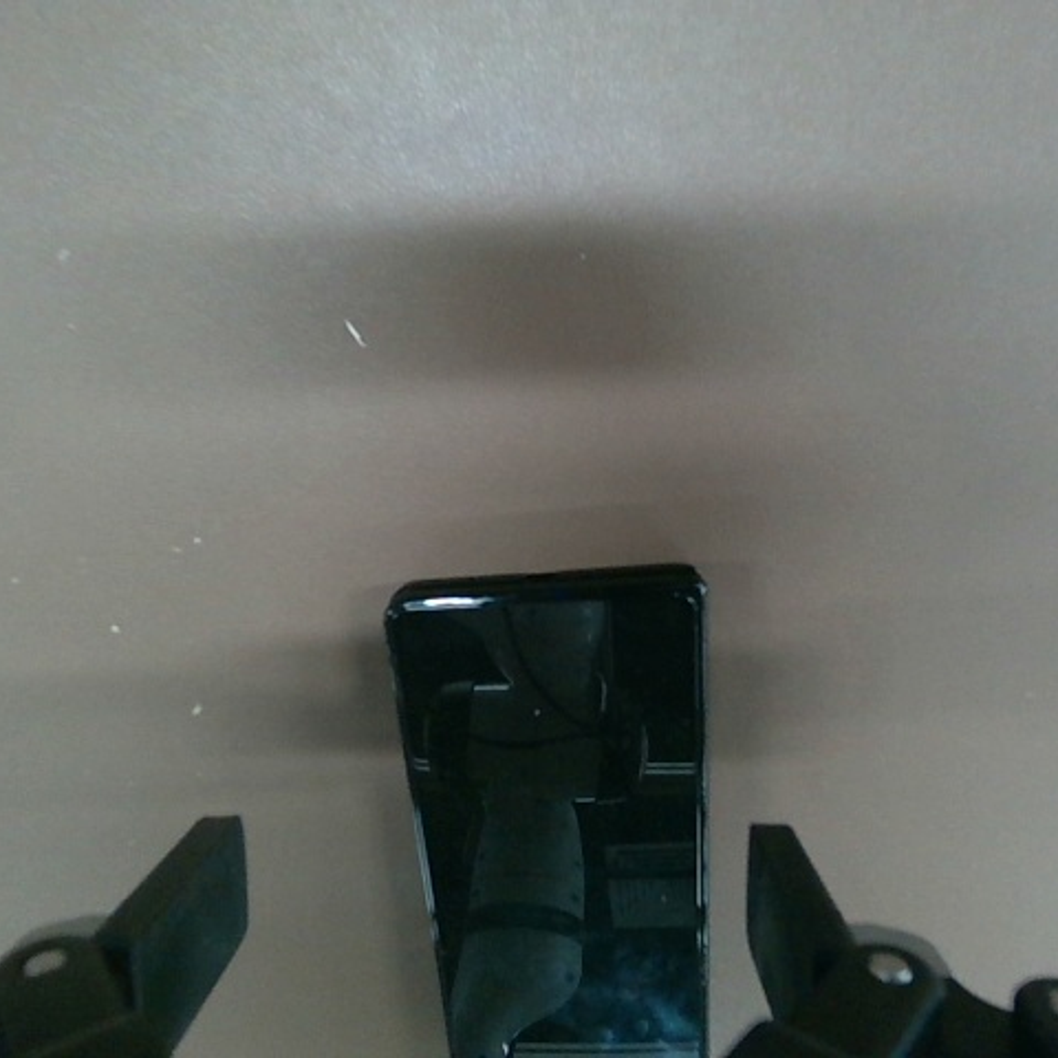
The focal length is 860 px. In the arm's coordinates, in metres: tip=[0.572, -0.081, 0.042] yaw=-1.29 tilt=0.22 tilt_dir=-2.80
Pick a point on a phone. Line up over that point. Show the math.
Phone: at (556, 818)
Spot straight below the gripper: (510, 735)
Error right in the image ≈ 0.010 m
Error up in the image ≈ -0.023 m
Image right, in the arm's axes = (cos(yaw), sin(yaw)) = (cos(-1.29), sin(-1.29)) = (0.277, -0.961)
Image up, in the arm's axes = (-sin(yaw), cos(yaw)) = (0.961, 0.277)
Move = error right × image right + error up × image up = 0.010 × (0.277, -0.961) + (-0.023) × (0.961, 0.277) = (-0.019, -0.016) m
Goal = tip + move = (0.572, -0.081) + (-0.019, -0.016) = (0.553, -0.097) m
Distance to move = √((-0.019)² + (-0.016)²) = 0.025 m
Lined up before moving (within 0.02 m)? 0.025 ≥ 0.02, so no
